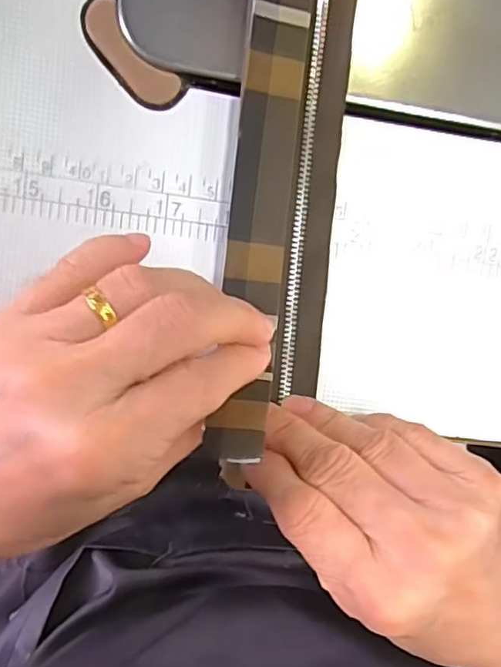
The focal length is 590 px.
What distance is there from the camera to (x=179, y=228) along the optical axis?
0.760 feet

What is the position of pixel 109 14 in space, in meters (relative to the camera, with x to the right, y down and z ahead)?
(-0.051, -0.113, 0.234)

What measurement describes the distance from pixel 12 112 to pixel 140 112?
1.78 inches

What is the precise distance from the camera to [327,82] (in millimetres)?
237

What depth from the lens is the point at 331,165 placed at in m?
0.237

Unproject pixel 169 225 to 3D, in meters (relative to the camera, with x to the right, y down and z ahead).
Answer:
(-0.030, -0.039, 0.231)

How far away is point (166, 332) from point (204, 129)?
3.97 inches

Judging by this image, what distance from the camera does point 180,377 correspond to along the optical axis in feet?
0.565

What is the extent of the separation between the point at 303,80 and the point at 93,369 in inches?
5.46

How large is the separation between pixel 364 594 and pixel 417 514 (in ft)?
0.096

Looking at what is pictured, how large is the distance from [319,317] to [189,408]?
8.3cm

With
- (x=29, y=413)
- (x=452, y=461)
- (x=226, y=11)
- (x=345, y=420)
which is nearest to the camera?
(x=29, y=413)

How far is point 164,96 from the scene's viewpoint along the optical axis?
0.772ft

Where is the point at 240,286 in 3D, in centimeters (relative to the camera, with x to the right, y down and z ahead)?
(-0.4, -1.6, 22.3)

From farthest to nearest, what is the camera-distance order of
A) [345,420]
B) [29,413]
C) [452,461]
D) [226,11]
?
1. [226,11]
2. [345,420]
3. [452,461]
4. [29,413]

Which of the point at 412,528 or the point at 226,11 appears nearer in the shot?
the point at 412,528

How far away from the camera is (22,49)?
0.229 metres

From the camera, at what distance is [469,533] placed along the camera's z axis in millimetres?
169

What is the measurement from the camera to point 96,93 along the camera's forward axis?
0.232m

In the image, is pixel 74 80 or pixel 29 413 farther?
pixel 74 80

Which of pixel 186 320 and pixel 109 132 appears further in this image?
pixel 109 132

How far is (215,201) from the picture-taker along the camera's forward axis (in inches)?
9.22
